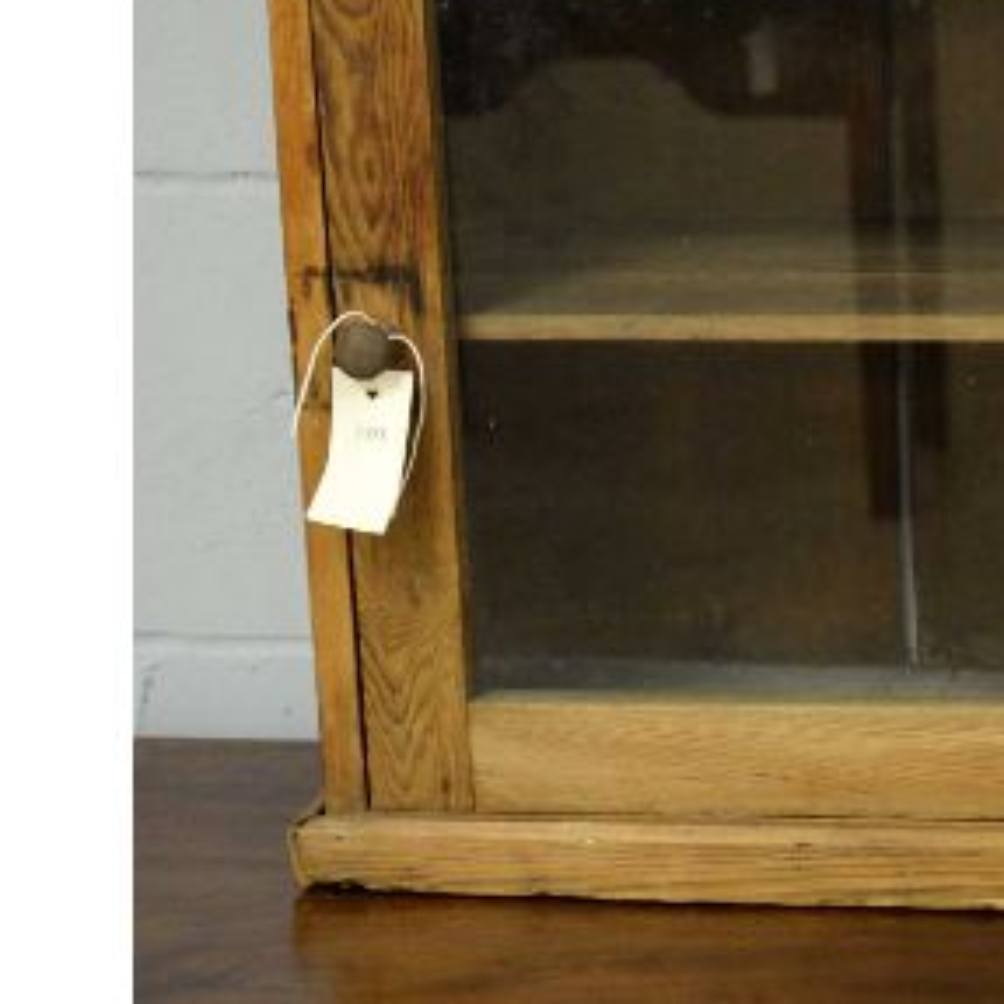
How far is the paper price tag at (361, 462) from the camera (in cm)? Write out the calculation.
Endpoints: (387, 371), (359, 533)
Actual span ≈ 6.8 cm
Span in pixels = sqrt((387 - 359)^2 + (533 - 371)^2) = 164 px
Focal length ≈ 4080 px
Distance from the camera = focal length * actual span / span in pixels = 4080 * 6.8 / 164 = 169.2 cm
